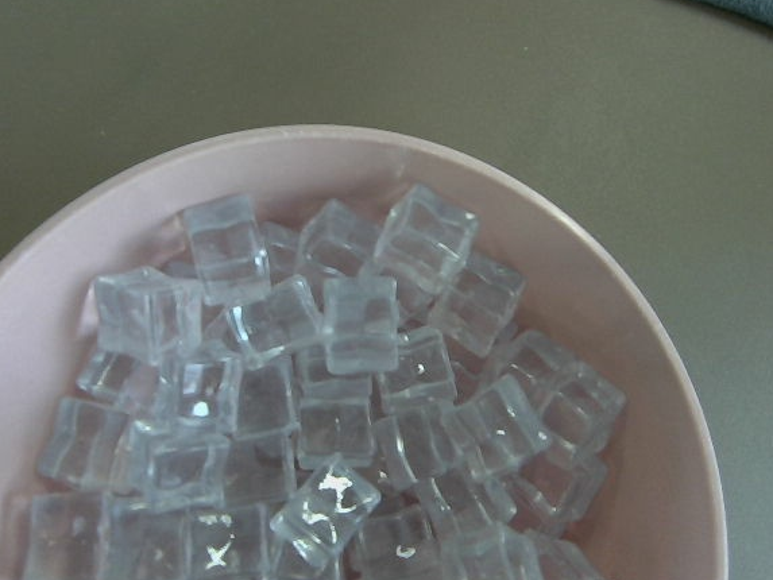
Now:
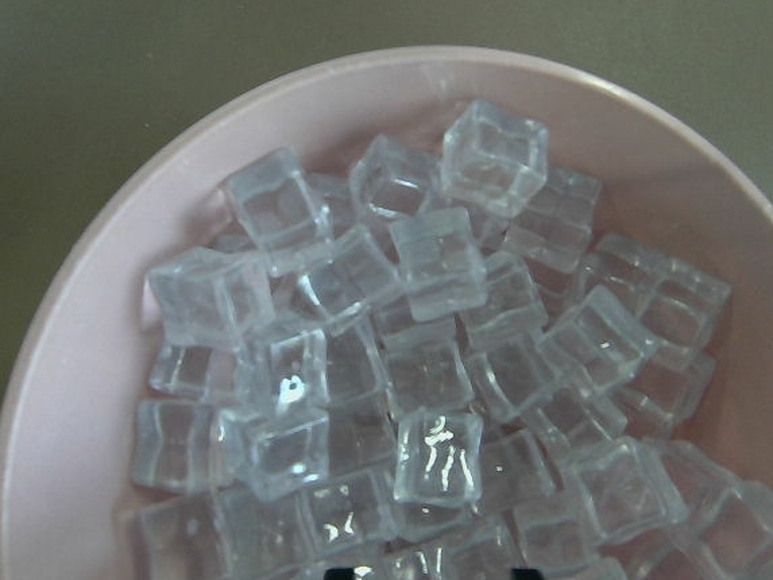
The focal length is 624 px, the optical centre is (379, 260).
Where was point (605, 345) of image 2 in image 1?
[500, 432]
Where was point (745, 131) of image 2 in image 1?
[674, 229]
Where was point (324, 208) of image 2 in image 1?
moved
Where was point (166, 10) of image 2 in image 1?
[132, 94]
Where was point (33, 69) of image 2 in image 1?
[1, 142]
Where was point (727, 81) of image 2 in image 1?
[658, 182]
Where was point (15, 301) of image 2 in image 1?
out of view
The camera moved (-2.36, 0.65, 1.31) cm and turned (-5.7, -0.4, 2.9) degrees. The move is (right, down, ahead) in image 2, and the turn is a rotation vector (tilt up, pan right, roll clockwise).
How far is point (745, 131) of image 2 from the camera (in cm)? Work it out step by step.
Same point in image 1: (674, 229)
Lens distortion: small
Without the rotation = (674, 229) rotated by (5.7, 0.4, -2.9) degrees = (679, 151)
Shift in x = 679 - 745 = -66 px
Pixels from centre = 679 - 379 = 300 px
Depth = (focal length · move right - pixels from centre · move ahead) / shift = (624 · (-2.36) - 300 · 1.31) / (-66) = (-1472.64 - 393) / (-66) = -1865.64 / (-66) = 28.3 cm
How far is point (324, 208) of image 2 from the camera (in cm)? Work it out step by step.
Same point in image 1: it moved, so can't triangulate
Depth ≈ 17.2 cm
